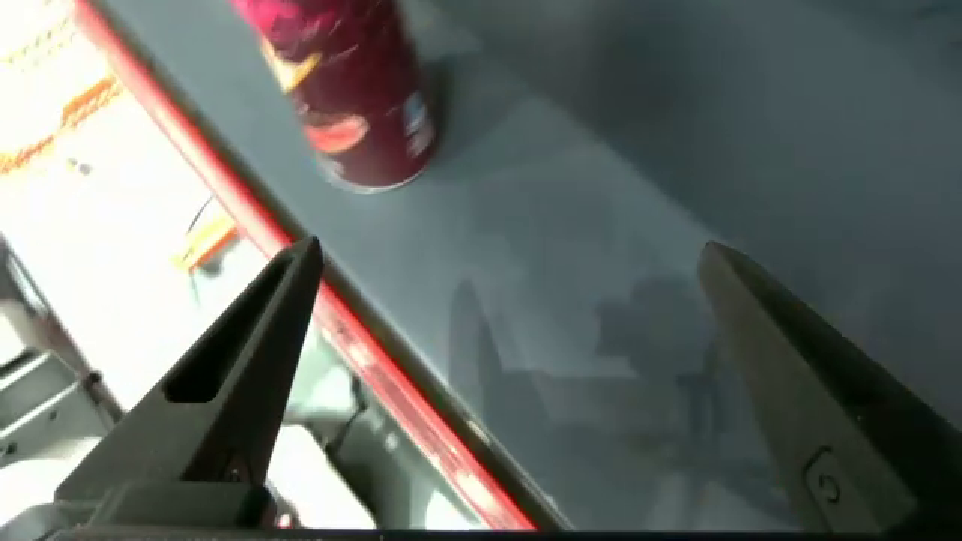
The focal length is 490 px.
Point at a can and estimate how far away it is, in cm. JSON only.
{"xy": [335, 45], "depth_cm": 16.7}
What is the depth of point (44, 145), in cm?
52.3
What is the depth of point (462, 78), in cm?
27.7
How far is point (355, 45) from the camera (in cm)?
17.2
